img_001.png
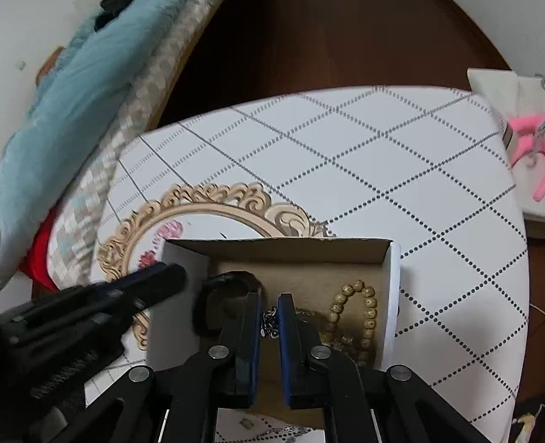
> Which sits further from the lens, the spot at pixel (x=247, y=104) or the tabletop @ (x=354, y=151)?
the spot at pixel (x=247, y=104)
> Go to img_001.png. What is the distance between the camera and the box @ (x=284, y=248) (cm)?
19 centimetres
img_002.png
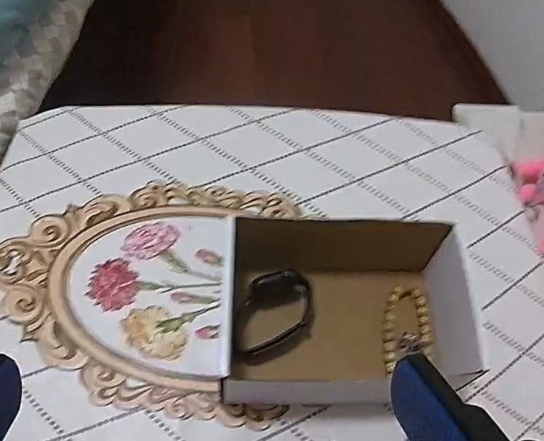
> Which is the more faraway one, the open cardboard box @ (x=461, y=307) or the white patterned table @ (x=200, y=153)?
the white patterned table
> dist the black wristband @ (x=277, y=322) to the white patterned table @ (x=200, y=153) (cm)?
20 centimetres
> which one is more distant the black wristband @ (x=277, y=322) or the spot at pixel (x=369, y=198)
the spot at pixel (x=369, y=198)
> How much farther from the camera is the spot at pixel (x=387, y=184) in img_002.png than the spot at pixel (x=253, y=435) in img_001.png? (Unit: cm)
26 centimetres
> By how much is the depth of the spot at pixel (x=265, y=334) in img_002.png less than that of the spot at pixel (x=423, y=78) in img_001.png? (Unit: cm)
39 centimetres
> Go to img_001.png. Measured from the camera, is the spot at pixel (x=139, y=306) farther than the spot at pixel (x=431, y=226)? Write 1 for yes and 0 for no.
0
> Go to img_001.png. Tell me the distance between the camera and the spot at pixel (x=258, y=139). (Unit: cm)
29 centimetres
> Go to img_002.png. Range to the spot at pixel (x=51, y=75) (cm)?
58 centimetres
